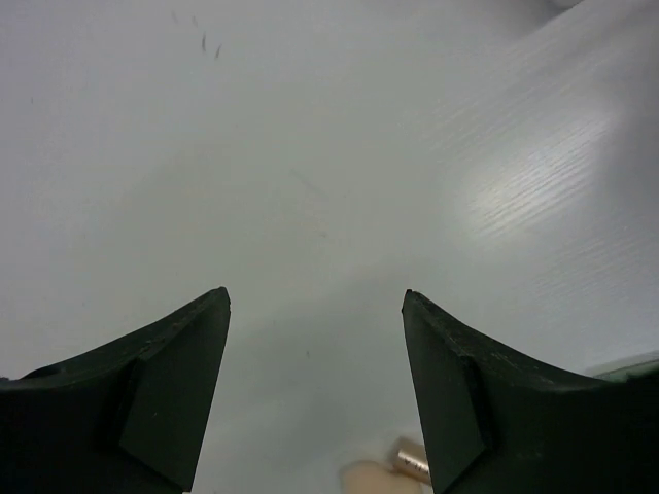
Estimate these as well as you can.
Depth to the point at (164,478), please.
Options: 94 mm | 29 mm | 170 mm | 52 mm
94 mm

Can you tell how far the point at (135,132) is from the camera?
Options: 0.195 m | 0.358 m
0.358 m

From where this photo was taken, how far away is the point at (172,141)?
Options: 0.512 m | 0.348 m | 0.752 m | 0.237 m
0.348 m

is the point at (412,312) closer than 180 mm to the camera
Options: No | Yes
Yes

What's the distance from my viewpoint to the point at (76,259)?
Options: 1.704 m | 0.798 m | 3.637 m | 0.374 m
0.374 m

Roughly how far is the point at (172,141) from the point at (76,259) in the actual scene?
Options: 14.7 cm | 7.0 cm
14.7 cm

